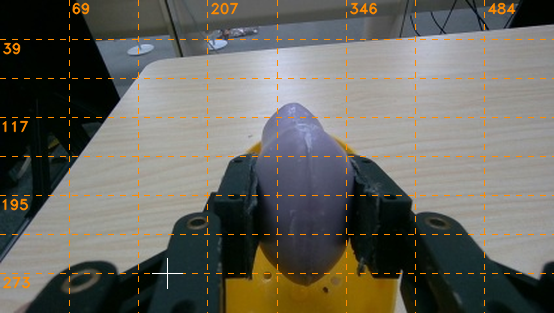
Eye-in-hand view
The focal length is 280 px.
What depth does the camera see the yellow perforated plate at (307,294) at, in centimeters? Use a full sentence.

Looking through the camera, the yellow perforated plate at (307,294) is about 14.8 cm away.

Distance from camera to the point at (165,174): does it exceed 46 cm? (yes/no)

No.

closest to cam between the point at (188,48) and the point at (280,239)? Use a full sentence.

In the depth comparison of the point at (188,48) and the point at (280,239), the closer one is the point at (280,239).

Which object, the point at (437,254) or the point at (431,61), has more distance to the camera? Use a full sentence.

Measured from the camera, the farther of the point at (437,254) and the point at (431,61) is the point at (431,61).

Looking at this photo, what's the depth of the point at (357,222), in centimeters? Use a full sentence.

From the lens, the point at (357,222) is about 8.6 cm away.

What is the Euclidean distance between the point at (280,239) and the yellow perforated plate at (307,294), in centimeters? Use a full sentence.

Taking depth into account, the point at (280,239) and the yellow perforated plate at (307,294) are 8.3 cm apart.

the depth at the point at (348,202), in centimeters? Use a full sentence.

The distance between the camera and the point at (348,202) comes out to 8.6 cm.

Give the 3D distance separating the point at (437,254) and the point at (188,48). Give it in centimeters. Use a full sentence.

The point at (188,48) lies at a distance from the point at (437,254) of about 199.2 cm.

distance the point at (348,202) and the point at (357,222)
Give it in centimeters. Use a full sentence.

Going straight from the point at (348,202) to the point at (357,222) covers 0.7 cm.

